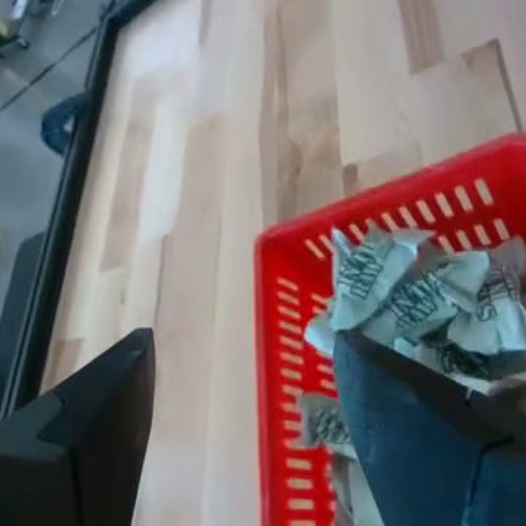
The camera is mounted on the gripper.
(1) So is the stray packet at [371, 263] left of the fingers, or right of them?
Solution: Right.
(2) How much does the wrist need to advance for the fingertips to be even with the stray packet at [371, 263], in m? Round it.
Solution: 0.07 m.
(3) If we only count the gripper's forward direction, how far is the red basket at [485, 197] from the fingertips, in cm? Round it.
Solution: 8 cm.
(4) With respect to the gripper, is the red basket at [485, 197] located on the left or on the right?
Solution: Right.
